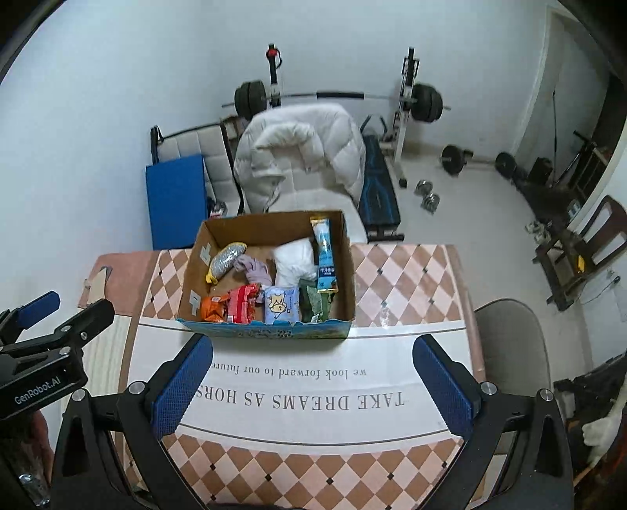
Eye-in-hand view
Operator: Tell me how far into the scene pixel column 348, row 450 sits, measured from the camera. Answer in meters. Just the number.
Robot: 0.357
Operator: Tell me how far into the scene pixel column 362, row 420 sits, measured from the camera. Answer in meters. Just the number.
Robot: 0.388
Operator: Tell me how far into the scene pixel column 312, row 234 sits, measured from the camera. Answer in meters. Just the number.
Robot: 0.570
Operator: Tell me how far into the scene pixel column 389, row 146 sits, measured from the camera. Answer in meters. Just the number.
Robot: 1.865
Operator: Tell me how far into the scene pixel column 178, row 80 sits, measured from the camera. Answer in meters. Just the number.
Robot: 0.932
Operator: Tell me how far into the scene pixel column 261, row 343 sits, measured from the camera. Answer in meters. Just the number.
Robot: 0.482
